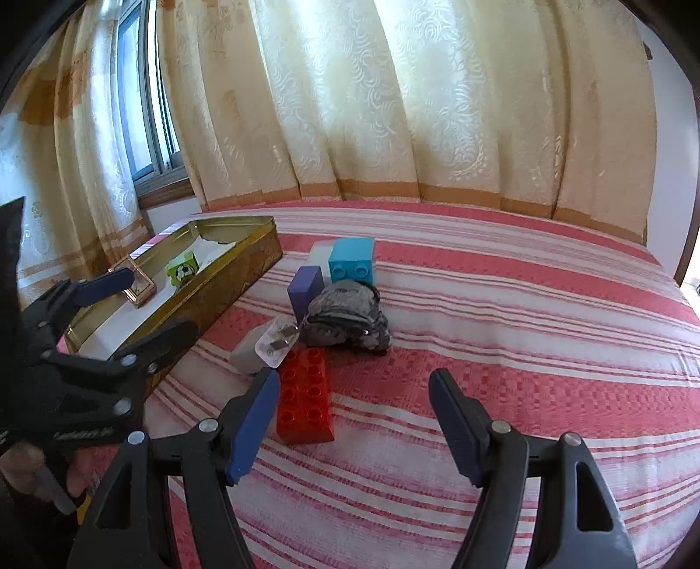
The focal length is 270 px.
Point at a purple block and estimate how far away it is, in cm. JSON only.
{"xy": [305, 287], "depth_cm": 20.9}
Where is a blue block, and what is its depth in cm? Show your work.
Location: (351, 259)
Endpoints: (328, 260), (372, 261)
Span in the image = √((372 - 328)² + (261 - 260)²) = 44 px
Real span ≈ 3.1 cm
Distance = focal length · real span / span in the image = 270 · 3.1 / 44 = 19.0 cm
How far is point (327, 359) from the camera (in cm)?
19.9
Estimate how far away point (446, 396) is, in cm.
9.1
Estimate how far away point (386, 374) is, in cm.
18.2
